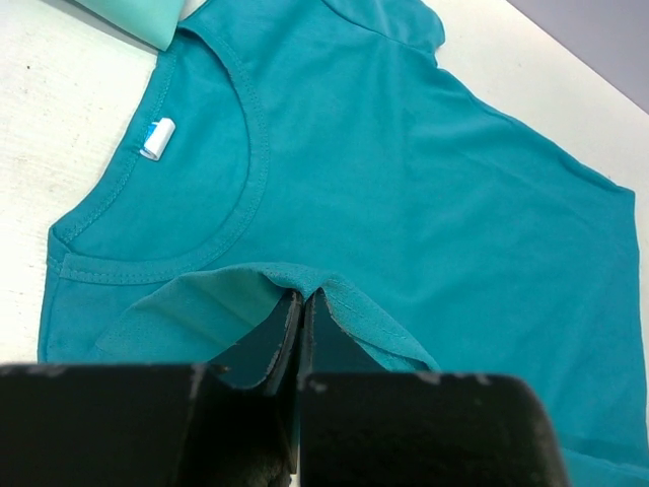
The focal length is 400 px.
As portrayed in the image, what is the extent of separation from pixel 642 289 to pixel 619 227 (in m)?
0.084

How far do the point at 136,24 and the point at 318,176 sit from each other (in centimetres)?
15.5

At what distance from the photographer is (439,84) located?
1.306 ft

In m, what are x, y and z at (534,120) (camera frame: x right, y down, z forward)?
(0.254, -0.153, 0.473)

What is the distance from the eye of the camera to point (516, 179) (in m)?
0.429

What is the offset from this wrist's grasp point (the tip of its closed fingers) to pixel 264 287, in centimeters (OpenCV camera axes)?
(-1.9, -0.1, 1.6)

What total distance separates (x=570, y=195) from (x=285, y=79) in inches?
14.58

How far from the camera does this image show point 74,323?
21.1 centimetres

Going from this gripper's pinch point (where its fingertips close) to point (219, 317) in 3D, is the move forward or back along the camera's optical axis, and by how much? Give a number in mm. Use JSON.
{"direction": "forward", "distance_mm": 40}

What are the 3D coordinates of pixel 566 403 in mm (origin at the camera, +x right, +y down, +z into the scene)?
(236, 150, 382)

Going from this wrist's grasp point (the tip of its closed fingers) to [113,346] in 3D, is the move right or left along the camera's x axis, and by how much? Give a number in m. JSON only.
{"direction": "left", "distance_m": 0.108}

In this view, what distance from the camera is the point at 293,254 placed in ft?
0.930

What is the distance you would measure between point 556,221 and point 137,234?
429 millimetres

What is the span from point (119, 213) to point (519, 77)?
473 millimetres

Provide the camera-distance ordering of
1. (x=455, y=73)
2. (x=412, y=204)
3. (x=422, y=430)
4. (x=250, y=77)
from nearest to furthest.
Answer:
(x=422, y=430)
(x=250, y=77)
(x=412, y=204)
(x=455, y=73)

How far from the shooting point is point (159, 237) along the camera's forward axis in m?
0.244

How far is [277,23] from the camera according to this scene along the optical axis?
0.318 meters

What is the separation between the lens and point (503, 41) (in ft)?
1.578

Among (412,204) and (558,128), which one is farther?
(558,128)

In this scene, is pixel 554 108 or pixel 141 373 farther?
pixel 554 108

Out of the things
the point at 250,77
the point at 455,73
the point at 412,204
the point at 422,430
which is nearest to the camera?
the point at 422,430

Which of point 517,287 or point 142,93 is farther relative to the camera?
point 517,287

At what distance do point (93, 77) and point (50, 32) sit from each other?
3.4cm

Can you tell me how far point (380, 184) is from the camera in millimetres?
335

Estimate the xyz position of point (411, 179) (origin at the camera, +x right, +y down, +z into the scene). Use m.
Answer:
(0.079, -0.061, 0.353)

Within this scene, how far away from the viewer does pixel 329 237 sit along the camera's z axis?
300 mm

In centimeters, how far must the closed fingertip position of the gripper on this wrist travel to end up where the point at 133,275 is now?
13.1
